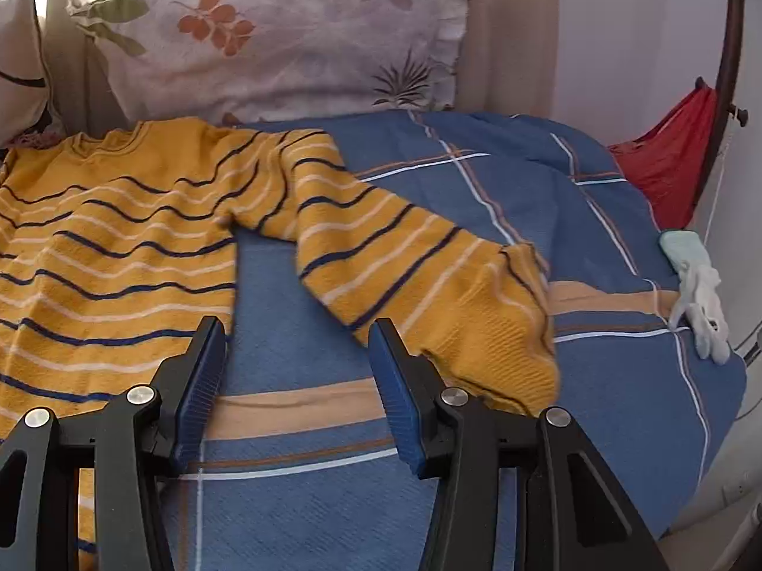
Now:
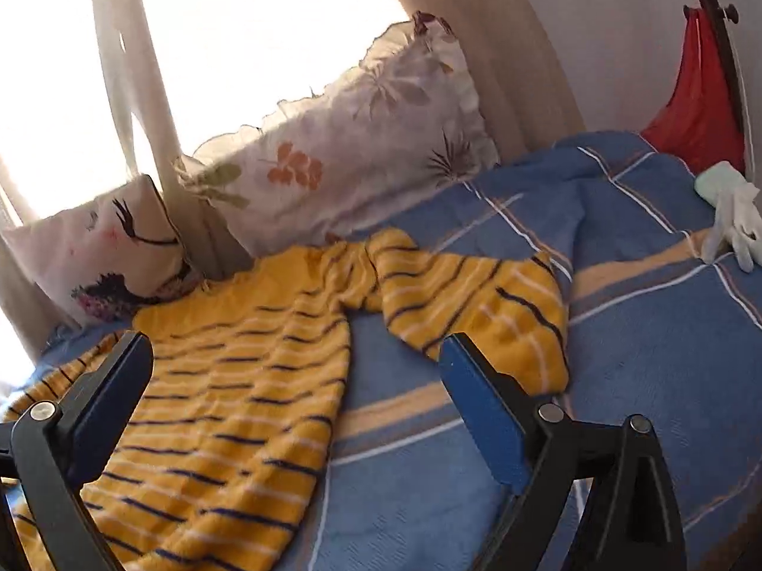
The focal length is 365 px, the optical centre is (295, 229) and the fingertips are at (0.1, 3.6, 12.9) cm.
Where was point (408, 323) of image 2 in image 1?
[335, 280]
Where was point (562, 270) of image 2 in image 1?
[541, 275]
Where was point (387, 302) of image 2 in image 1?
[306, 239]
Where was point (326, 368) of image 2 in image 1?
[200, 309]
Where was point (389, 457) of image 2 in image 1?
[289, 485]
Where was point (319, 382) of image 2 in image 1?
[187, 325]
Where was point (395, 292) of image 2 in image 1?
[319, 227]
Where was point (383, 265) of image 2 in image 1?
[307, 183]
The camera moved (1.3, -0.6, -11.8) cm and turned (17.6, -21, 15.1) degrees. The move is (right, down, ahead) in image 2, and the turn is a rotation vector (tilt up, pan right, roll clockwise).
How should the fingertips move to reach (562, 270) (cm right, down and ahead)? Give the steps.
Match in image 1: (541, 275)
Lens distortion: noticeable, but triangulation still works here
With the camera's turn undone = (541, 275) rotated by (-17.6, 21, -15.1) degrees = (879, 318)
Shift in x = 879 − 562 = 317 px
Pixels from centre = 879 − 295 = 584 px
Depth = (focal length × move right − pixels from centre × move ahead) / shift = (365 × 1.3 − 584 × (-11.8)) / 317 = (474.5 − (-6891.2)) / 317 = 7365.7 / 317 = 23.2 cm
Right of the camera ≈ 21.1 cm
Down from the camera ≈ 3.3 cm
Offset = (right, down, depth) − fingertips = (21.1, 3.3, 23.2) − (0.1, 3.6, 12.9) = (21.0, -0.3, 10.3) cm
Is that point where the fingertips would close? no
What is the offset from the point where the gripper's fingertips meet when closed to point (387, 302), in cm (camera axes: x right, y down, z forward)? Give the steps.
Match in image 1: (306, 239)
Lens distortion: small
With the camera's turn undone = (306, 239) rotated by (-17.6, 21, -15.1) degrees = (471, 339)
Shift in x = 471 − 387 = 84 px
Pixels from centre = 471 − 295 = 176 px
Depth = (focal length × move right − pixels from centre × move ahead) / shift = (365 × 1.3 − 176 × (-11.8)) / 84 = (474.5 − (-2076.8)) / 84 = 2551.3 / 84 = 30.4 cm
Right of the camera ≈ 7.9 cm
Down from the camera ≈ 6.4 cm
Offset = (right, down, depth) − fingertips = (7.9, 6.4, 30.4) − (0.1, 3.6, 12.9) = (7.8, 2.8, 17.5) cm
Is that point where the fingertips would close? no
